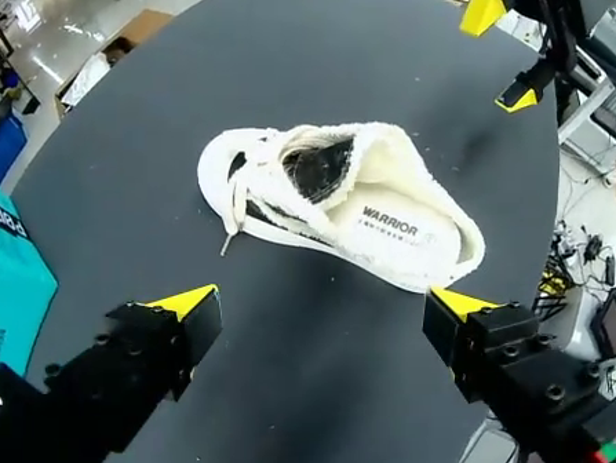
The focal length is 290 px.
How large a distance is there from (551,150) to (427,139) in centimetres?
21.4

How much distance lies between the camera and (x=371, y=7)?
0.392 m

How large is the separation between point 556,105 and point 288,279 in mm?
510

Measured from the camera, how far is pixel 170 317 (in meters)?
0.080

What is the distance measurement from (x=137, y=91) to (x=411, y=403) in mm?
502

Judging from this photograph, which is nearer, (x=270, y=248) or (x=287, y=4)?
(x=270, y=248)

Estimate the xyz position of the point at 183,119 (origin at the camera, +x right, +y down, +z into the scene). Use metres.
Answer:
(-0.153, -0.131, 0.313)

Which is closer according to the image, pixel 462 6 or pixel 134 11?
pixel 462 6

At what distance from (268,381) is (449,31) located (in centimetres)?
57.4

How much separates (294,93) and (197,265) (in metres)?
0.225

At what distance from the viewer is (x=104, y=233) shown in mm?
269

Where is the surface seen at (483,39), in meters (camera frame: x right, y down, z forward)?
(0.321, -0.340, 0.373)

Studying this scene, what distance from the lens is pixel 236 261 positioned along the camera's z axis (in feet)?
0.858

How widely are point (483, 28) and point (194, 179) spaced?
29.5 cm

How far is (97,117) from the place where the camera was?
0.322m

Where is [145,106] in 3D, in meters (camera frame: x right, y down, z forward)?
(-0.224, -0.159, 0.323)

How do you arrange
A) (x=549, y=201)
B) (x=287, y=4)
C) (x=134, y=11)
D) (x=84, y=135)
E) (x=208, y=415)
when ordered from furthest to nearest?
(x=134, y=11)
(x=287, y=4)
(x=84, y=135)
(x=549, y=201)
(x=208, y=415)

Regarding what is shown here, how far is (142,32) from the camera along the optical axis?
994mm

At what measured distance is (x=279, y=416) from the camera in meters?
0.219

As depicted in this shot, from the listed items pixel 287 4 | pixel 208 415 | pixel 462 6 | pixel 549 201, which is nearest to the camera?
pixel 208 415

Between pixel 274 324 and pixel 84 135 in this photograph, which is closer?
pixel 274 324

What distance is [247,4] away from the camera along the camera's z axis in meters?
0.398

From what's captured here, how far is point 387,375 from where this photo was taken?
0.229 m
